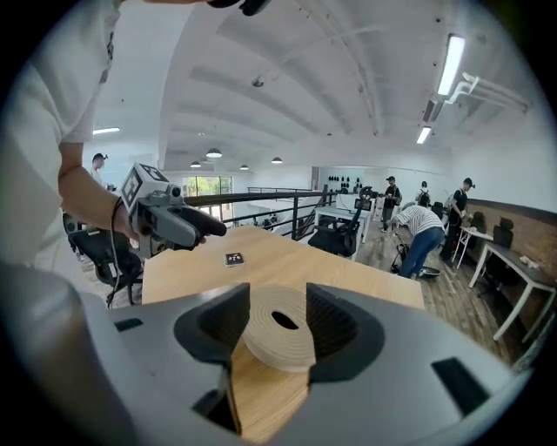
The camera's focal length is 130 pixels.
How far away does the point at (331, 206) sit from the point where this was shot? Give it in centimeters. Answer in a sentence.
The point at (331, 206) lies at roughly 239.0 centimeters from the camera.
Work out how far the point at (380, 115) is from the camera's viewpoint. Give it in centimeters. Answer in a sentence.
The point at (380, 115) is at a depth of 254.5 centimeters.
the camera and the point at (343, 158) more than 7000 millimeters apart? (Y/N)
N
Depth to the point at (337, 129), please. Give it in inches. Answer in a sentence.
In this image, the depth of the point at (337, 129) is roughly 181.2 inches.
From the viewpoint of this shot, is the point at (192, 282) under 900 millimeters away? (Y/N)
Y
